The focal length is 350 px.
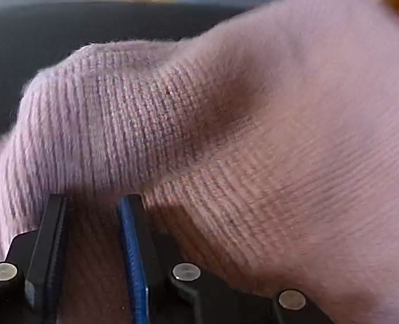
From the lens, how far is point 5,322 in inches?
2.40

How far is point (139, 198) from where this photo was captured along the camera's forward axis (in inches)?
4.39

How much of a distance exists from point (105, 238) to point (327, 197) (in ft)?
0.266

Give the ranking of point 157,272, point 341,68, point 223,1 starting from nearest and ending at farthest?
point 157,272 < point 341,68 < point 223,1

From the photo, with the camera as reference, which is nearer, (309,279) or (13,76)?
(309,279)

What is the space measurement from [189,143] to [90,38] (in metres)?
0.178

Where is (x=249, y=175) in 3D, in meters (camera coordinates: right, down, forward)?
(0.019, 0.005, 0.133)

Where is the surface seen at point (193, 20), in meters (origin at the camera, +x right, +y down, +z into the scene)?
(-0.001, -0.126, 0.301)

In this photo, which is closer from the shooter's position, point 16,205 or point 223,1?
point 16,205

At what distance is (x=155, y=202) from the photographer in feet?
0.393

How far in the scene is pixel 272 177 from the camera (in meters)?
0.133

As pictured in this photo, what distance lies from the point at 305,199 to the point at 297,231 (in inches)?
0.50

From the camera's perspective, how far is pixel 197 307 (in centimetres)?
7.2

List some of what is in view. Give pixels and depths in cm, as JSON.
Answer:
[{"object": "pink knit sweater", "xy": [272, 145], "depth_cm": 14.1}]

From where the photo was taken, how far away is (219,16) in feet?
1.034

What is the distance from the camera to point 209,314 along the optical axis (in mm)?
70

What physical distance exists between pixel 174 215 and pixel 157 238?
0.022m

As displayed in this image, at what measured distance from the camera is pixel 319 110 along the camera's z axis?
150 millimetres
